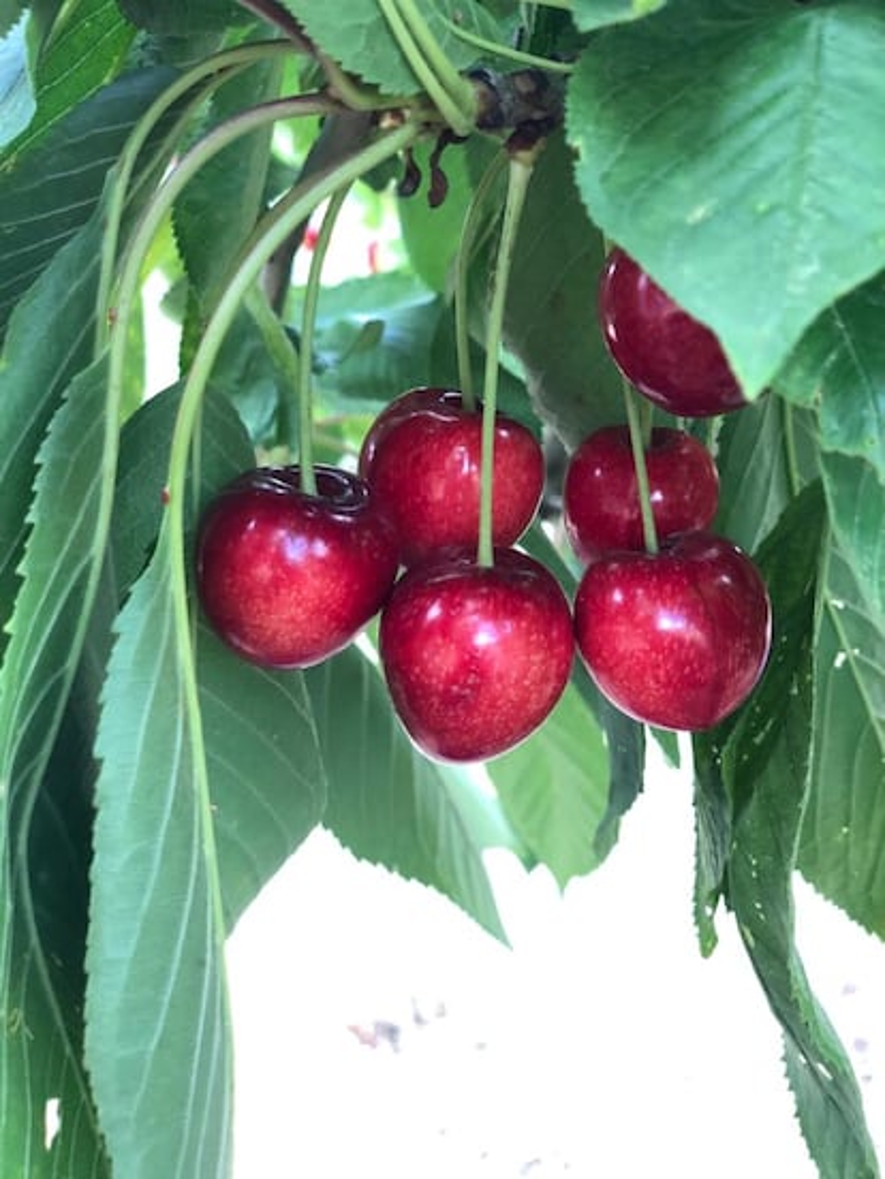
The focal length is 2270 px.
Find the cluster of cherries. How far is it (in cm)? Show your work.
Pixel: (505, 601)
Edges: (202, 596), (744, 554)
Span in pixels = √((744 - 202)² + (596 - 554)²) = 544 px
Actual span ≈ 6.8 cm
Depth = focal length × actual span / span in pixels = 2270 × 6.8 / 544 = 28.4 cm
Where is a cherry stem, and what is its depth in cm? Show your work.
Pixel: (494, 336)
Edges: (477, 562), (516, 152)
Span in pixels = √((516 - 477)² + (562 - 152)²) = 412 px
Actual span ≈ 5.0 cm
Depth = focal length × actual span / span in pixels = 2270 × 5.0 / 412 = 27.5 cm
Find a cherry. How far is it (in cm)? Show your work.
Pixel: (475, 652)
Edges: (445, 759), (505, 549)
Span in pixels = √((505 - 445)² + (759 - 549)²) = 218 px
Actual span ≈ 2.7 cm
Depth = focal length × actual span / span in pixels = 2270 × 2.7 / 218 = 28.1 cm
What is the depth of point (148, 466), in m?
0.305
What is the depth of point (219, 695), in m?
0.300
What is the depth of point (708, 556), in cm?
28.3
